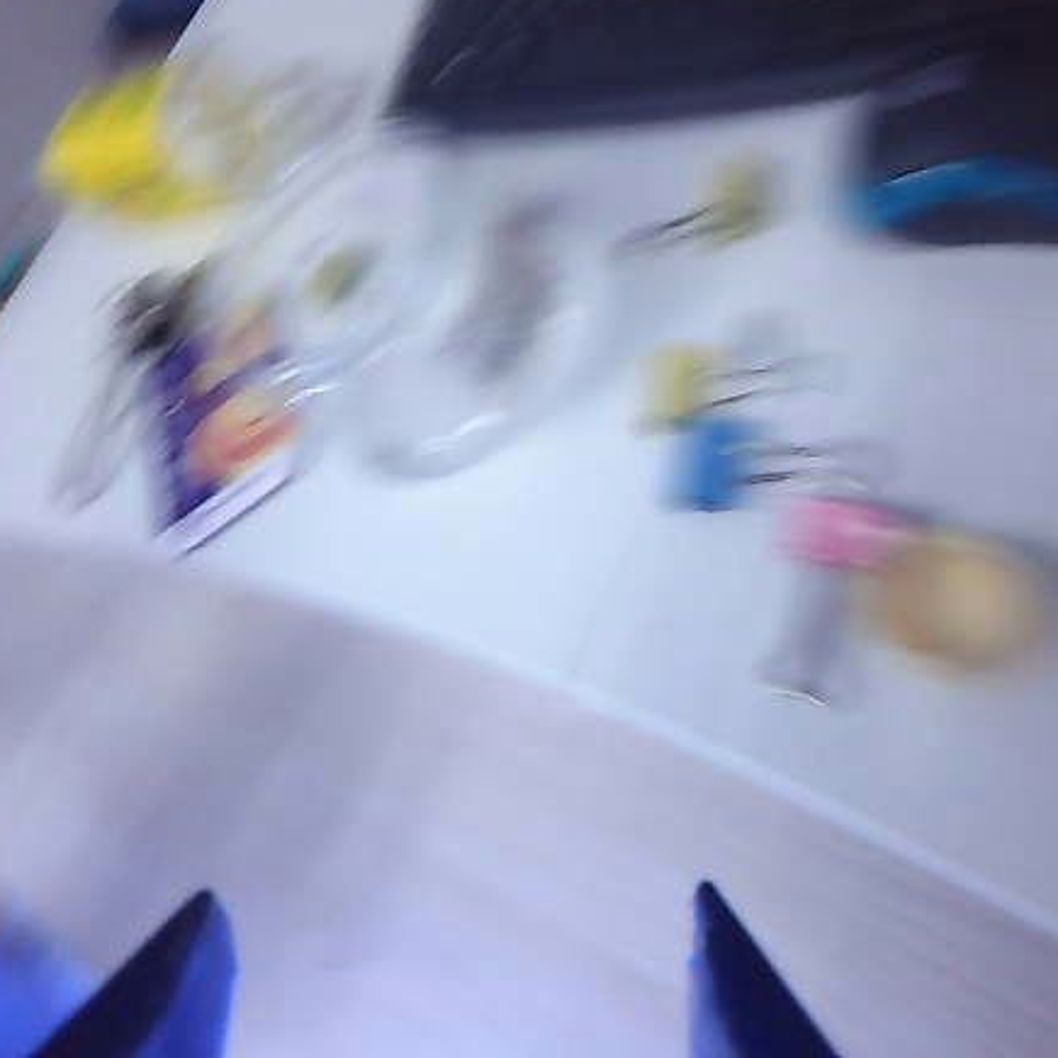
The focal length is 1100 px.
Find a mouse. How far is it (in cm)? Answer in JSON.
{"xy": [1003, 144], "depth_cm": 25.9}
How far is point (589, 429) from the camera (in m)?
0.333
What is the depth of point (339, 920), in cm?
36.8
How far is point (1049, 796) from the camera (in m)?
0.219
